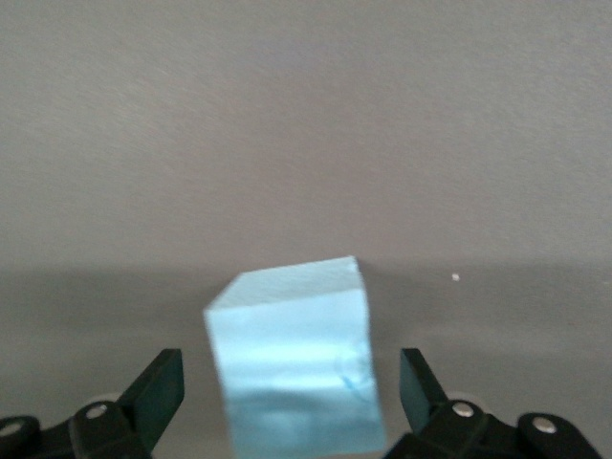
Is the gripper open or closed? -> The gripper is open.
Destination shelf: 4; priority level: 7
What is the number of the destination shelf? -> Shelf 4
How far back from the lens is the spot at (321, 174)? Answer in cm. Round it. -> Looks like 18 centimeters.
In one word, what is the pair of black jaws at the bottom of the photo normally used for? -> Gripping
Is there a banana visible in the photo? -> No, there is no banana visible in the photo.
